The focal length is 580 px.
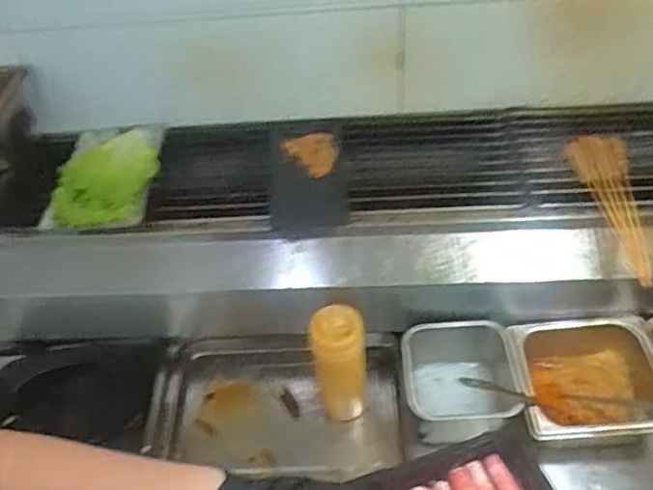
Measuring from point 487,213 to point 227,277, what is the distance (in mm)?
346

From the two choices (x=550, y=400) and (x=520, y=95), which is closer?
(x=550, y=400)

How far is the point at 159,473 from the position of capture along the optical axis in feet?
1.391

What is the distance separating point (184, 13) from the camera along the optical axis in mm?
800

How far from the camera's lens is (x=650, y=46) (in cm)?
88.0

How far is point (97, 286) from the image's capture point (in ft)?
2.545

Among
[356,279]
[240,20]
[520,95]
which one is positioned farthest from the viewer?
[520,95]

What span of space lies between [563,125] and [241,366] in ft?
1.902

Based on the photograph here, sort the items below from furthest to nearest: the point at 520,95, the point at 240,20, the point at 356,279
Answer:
1. the point at 520,95
2. the point at 240,20
3. the point at 356,279

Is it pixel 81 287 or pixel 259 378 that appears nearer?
pixel 81 287

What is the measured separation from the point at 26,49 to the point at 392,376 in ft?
2.607

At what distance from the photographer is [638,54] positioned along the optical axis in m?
0.888

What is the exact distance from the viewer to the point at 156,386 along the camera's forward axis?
88.2 cm

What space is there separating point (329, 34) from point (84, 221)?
46.6 centimetres

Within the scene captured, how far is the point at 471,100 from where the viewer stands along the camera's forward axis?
0.940m

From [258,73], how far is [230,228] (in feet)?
1.230

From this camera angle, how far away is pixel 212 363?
88.4 centimetres

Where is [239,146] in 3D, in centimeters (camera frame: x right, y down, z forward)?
(-13.1, -14.8, 86.9)

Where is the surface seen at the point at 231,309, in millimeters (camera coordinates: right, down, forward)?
(-132, 89, 804)

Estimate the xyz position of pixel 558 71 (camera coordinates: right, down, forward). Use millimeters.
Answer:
(362, -270, 907)

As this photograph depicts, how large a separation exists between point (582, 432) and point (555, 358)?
132mm

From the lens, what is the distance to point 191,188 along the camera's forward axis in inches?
32.28
